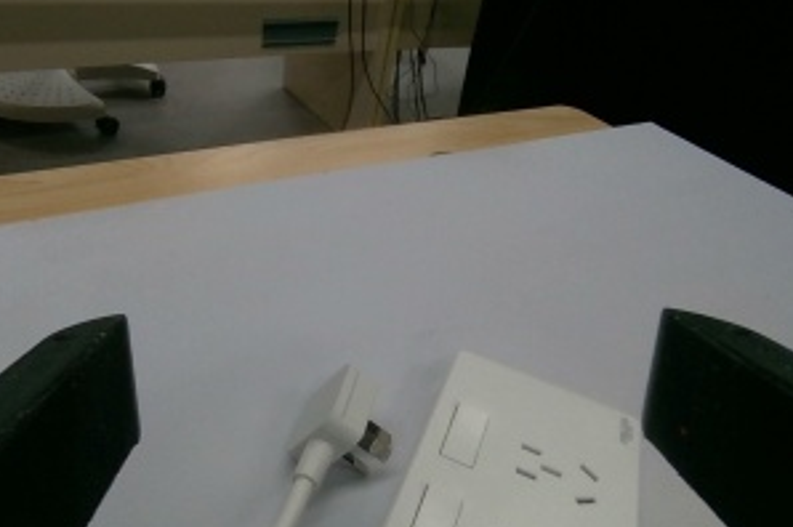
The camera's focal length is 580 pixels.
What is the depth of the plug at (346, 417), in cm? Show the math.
True size ≈ 3.6 cm
Endpoints: (338, 459), (356, 371)
Size in pixels = √((356 − 338)² + (459 − 371)²) = 90 px
Distance = focal length × true size / size in pixels = 580 × 3.6 / 90 = 23.2 cm
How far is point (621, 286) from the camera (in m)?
0.369
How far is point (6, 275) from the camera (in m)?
0.305
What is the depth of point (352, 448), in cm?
23.1
